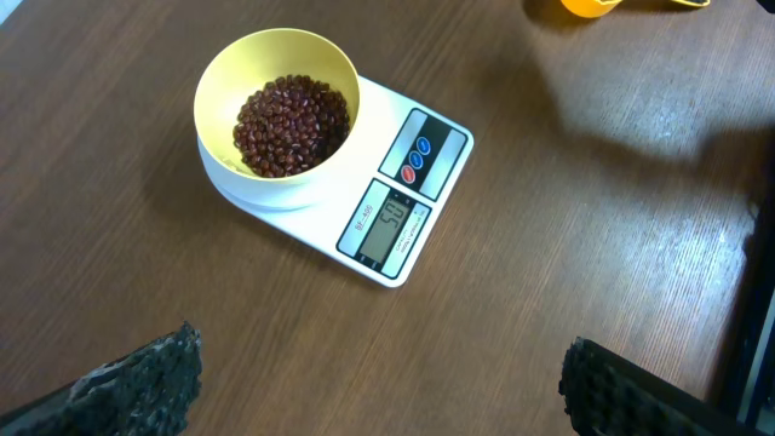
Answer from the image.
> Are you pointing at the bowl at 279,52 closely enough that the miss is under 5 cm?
no
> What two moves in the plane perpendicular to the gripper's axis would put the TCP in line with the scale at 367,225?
Move 1.7 cm to the left and 7.4 cm down.
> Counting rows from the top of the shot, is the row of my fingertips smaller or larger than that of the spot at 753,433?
The row number is smaller for the fingertips.
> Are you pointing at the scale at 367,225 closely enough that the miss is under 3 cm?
no
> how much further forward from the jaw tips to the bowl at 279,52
Estimated 26.2 cm.
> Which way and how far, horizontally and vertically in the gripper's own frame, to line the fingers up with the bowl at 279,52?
In the gripper frame, pointing the fingers straight at the bowl at 279,52 calls for a shift of 8.5 cm to the left and 5.4 cm up.
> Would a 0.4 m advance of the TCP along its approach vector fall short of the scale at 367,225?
no
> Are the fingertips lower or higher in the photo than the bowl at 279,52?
In the photo, the fingertips appear lower than the bowl at 279,52.
